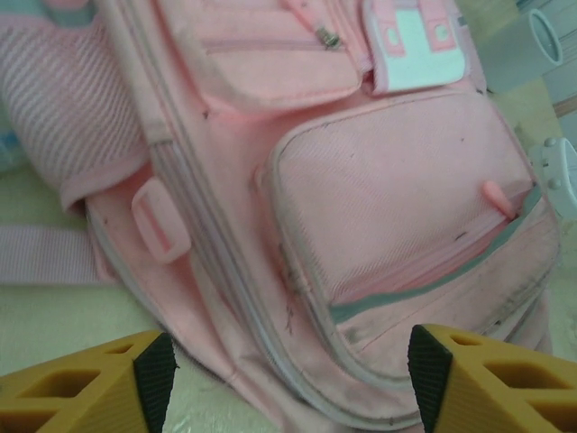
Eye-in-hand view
The camera sees pixel (25, 257) at a depth of 159mm.
The cup at (533, 45) has a depth from the camera of 400mm.
Of pixel (235, 26) and pixel (372, 15), the one farther from the camera is pixel (372, 15).
Along the camera's viewing axis, pixel (239, 59) is 173mm out.
Seen from the camera, pixel (464, 23) lies further off than pixel (535, 354) by about 260mm.
The distance between the lens and pixel (554, 393) is 58mm.
The distance of pixel (372, 15) from the cup at (533, 45) is about 278mm.
